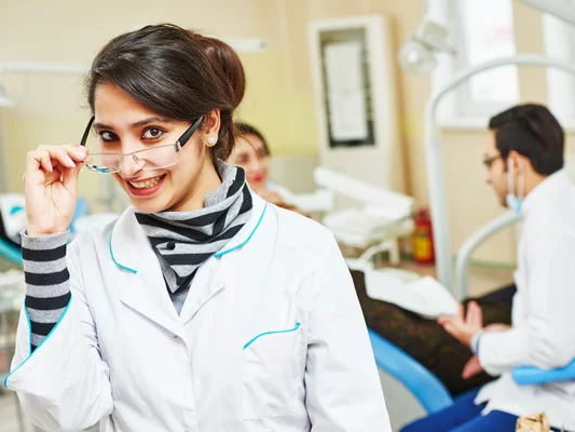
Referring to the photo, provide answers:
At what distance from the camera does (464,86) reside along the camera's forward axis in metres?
5.92

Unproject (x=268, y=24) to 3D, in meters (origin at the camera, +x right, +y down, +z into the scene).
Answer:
(-0.17, -1.68, 7.27)

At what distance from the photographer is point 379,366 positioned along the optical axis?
2.49 meters

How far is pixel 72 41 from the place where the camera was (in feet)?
20.8

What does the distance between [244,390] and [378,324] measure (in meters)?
1.40

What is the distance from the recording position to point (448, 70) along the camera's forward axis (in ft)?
19.2

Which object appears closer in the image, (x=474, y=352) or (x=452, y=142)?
(x=474, y=352)

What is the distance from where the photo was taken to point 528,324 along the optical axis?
7.05 ft

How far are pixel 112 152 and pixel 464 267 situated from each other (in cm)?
244

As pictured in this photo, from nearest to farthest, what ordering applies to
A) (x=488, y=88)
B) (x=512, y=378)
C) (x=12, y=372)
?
(x=12, y=372) < (x=512, y=378) < (x=488, y=88)

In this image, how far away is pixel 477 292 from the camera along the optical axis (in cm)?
525

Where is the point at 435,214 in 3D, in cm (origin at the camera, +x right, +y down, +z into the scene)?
(56, -1, 311)

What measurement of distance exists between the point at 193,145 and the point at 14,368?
405 mm

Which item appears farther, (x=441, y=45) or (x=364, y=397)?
(x=441, y=45)

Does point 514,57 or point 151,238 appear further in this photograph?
point 514,57

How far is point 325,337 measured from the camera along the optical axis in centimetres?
123

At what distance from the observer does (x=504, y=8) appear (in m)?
5.62

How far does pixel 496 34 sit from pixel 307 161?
1838 mm

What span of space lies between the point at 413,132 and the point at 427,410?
13.2ft

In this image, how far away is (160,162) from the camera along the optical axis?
3.94 feet

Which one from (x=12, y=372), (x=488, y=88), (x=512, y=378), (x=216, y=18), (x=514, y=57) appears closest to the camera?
(x=12, y=372)

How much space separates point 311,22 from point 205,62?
5.63 m

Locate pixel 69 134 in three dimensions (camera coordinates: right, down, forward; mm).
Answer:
(-1650, -617, 6308)
